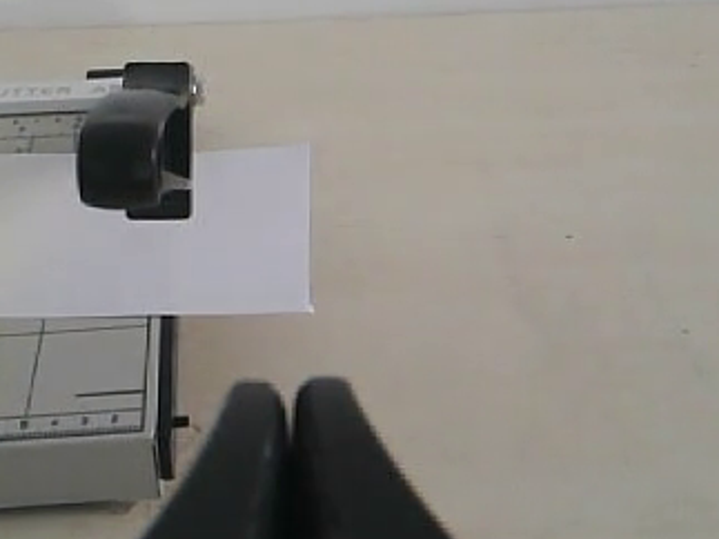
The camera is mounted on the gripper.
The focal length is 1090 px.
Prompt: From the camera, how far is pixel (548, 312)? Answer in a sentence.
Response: The range from the camera to pixel (548, 312) is 0.472 m.

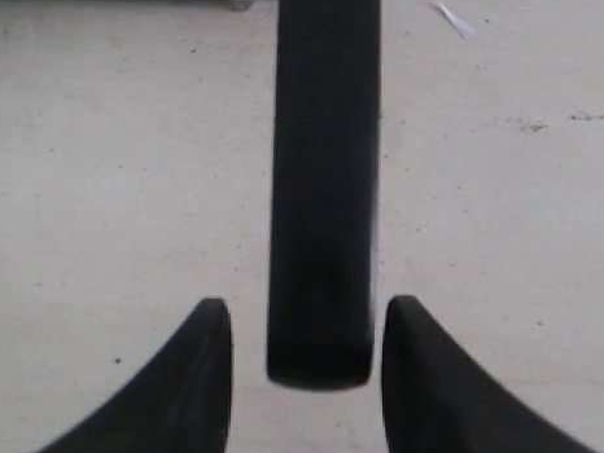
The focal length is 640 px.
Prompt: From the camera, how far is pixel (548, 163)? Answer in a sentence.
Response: The range from the camera to pixel (548, 163) is 0.180 m.

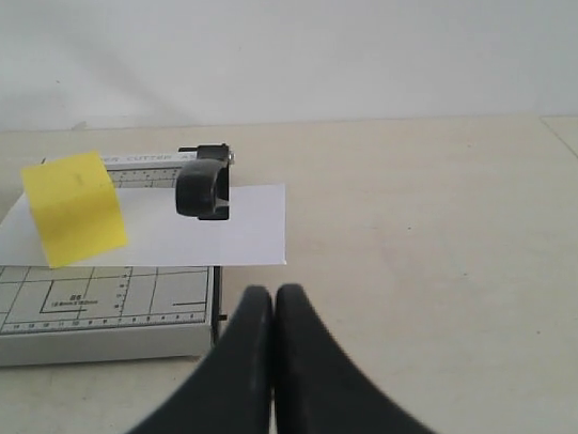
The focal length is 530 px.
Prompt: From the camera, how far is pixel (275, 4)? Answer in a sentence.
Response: The range from the camera to pixel (275, 4) is 0.576 m.

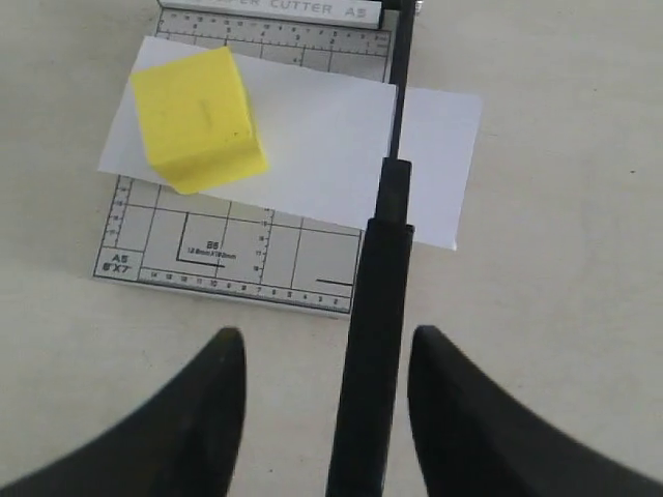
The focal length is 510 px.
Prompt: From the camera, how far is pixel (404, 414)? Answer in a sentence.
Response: The range from the camera to pixel (404, 414) is 0.343 m.

